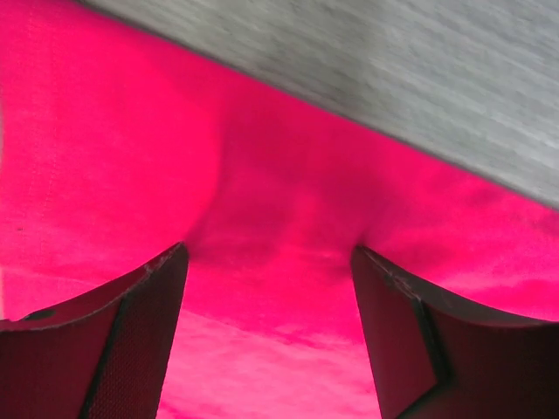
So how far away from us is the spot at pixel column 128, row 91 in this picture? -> About 125 millimetres.
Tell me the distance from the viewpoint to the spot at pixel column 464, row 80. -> Roughly 119 millimetres.
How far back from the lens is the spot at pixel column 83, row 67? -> I'd say 122 millimetres.
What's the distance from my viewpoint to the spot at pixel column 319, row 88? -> About 123 millimetres.
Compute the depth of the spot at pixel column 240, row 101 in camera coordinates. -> The depth is 125 millimetres.
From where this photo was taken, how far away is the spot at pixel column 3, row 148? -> 134 millimetres, roughly.
